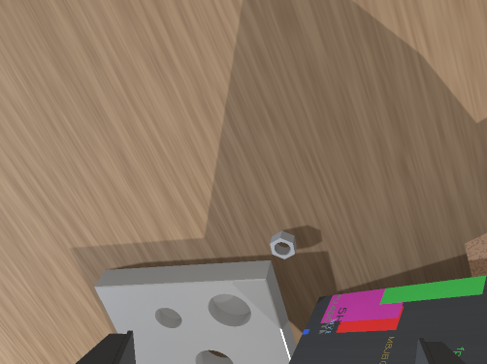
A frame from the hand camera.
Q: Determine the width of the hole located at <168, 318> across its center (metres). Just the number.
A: 0.013
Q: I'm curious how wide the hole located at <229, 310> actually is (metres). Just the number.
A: 0.019
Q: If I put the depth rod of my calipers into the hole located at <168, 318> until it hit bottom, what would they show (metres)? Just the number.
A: 0.006
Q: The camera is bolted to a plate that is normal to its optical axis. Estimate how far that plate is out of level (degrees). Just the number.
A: 35
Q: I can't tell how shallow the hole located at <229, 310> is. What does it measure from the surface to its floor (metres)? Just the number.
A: 0.007
